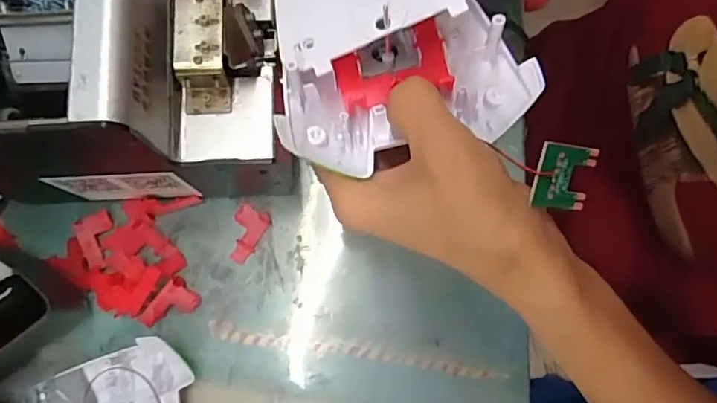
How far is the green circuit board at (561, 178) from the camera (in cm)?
20.4
